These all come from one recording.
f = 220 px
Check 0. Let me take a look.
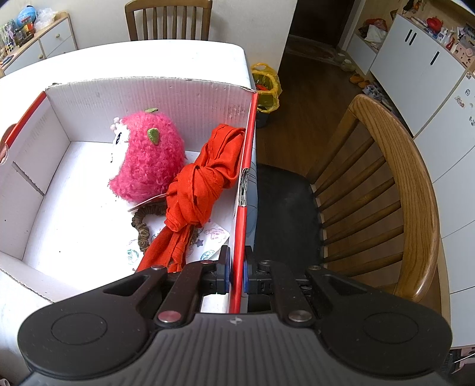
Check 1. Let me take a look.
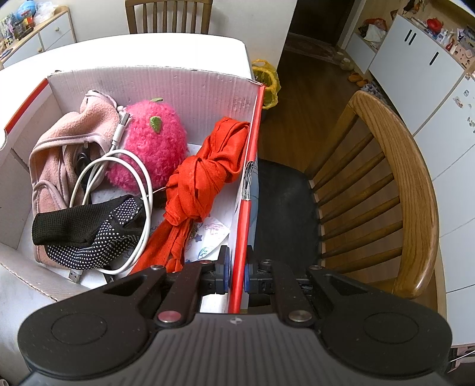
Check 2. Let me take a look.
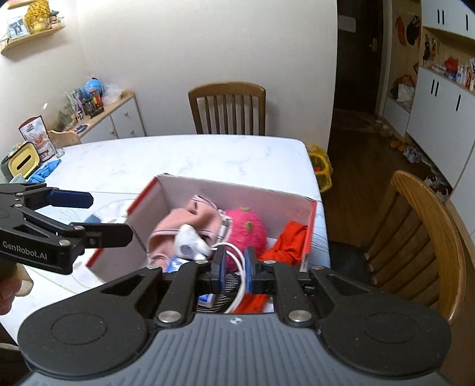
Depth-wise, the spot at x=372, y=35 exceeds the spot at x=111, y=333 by 64.7 inches.
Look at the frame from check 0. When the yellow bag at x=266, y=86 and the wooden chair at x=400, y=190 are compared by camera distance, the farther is the yellow bag.
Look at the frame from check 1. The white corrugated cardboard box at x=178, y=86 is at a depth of 6.9 inches.
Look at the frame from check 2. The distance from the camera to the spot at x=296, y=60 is 37.9 inches.
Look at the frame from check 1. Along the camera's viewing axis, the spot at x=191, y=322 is 2.0 inches out.
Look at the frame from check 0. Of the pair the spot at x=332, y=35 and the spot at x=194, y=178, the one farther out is the spot at x=332, y=35.
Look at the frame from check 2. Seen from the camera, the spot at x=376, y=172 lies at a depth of 61.7 inches.
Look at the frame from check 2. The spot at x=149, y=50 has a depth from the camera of 38.6 inches.
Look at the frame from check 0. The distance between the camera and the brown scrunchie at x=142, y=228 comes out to 8.4 inches.
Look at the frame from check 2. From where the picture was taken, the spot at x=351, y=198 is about 54.1 inches away.
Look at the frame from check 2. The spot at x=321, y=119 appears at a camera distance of 45.9 inches.
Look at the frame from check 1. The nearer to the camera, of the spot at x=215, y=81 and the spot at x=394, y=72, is the spot at x=215, y=81.
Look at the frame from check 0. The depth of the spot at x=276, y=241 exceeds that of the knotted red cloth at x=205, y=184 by 14.4 inches.
